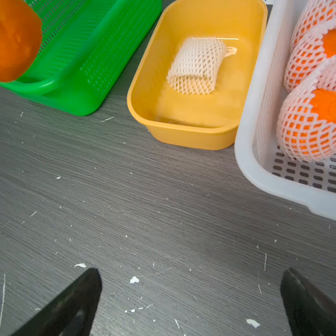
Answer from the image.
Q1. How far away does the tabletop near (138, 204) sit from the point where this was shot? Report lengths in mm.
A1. about 265 millimetres

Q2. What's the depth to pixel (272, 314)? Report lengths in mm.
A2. about 175 millimetres

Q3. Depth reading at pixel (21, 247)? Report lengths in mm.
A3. about 292 millimetres

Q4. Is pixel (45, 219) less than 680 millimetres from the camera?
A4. yes

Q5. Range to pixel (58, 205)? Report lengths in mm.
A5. about 303 millimetres

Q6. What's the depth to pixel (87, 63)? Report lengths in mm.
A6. about 282 millimetres

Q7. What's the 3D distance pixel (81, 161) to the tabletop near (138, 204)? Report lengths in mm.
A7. about 126 millimetres

